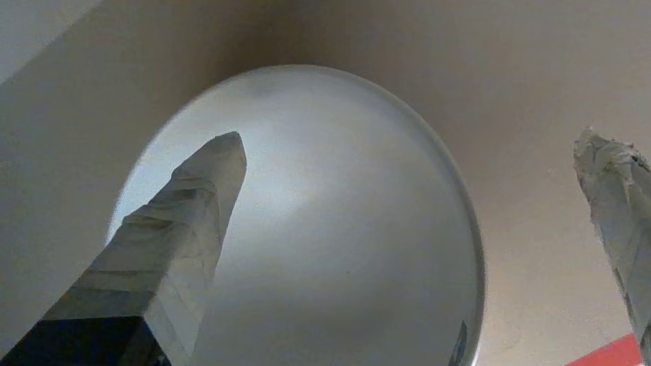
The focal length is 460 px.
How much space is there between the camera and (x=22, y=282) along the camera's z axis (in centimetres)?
25.6

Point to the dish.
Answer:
(318, 250)

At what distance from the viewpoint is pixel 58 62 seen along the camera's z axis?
9.82 inches

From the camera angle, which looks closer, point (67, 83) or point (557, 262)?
point (557, 262)

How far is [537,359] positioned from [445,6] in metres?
0.139

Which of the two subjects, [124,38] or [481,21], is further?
[124,38]

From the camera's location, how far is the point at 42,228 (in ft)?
0.830

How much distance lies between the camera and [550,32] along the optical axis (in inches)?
6.41

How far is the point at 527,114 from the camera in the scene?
16.4 centimetres

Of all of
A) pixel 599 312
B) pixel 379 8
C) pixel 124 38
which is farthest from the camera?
pixel 124 38

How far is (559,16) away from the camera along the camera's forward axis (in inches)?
6.37

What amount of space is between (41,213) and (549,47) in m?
0.256

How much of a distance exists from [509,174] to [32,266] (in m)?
0.241

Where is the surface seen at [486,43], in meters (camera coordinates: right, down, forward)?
(0.063, -0.054, 0.171)

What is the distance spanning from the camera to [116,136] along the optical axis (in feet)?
0.782

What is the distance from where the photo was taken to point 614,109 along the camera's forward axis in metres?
0.156

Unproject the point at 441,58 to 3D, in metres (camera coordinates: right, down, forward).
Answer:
(0.046, -0.050, 0.177)

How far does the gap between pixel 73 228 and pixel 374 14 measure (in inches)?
7.20
